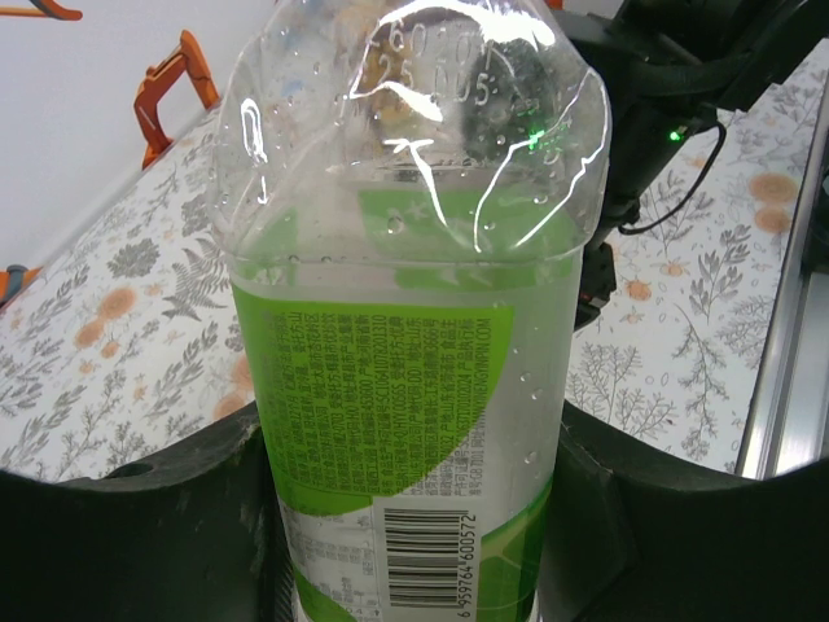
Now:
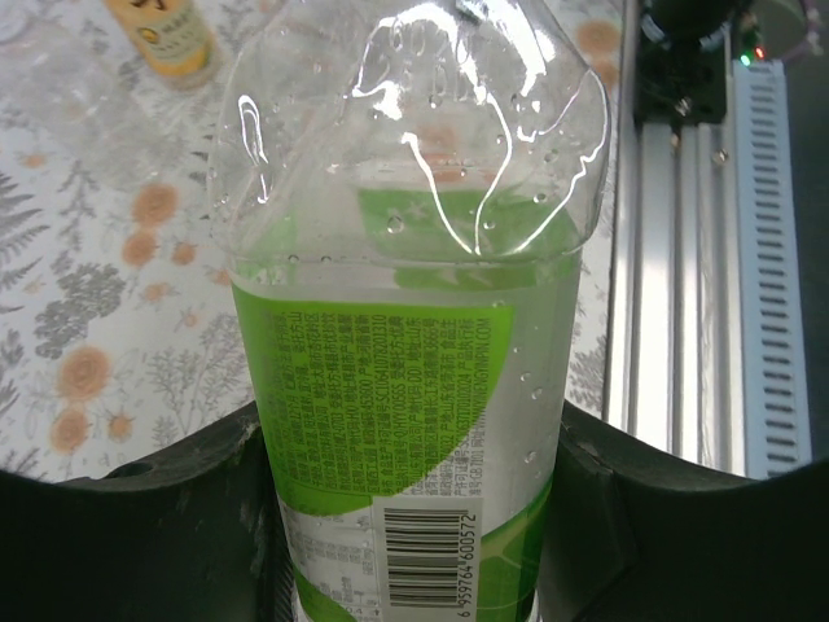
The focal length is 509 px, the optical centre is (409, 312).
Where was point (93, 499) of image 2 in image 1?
on the gripper
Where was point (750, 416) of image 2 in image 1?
out of view
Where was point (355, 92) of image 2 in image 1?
moved
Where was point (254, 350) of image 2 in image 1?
on the gripper
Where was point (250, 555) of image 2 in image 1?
on the gripper
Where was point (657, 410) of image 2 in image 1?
hidden
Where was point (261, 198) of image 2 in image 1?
moved
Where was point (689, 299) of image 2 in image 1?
out of view
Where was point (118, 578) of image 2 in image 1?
on the gripper
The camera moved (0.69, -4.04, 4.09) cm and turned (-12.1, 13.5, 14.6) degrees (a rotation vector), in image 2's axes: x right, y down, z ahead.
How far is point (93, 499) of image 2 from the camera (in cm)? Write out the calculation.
Match in image 1: it moves with the camera, so can't triangulate
Depth by eye ≈ 4.7 cm
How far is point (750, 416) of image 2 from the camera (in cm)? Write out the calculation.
Match in image 1: out of view, so can't triangulate
Depth by eye ≈ 33.7 cm
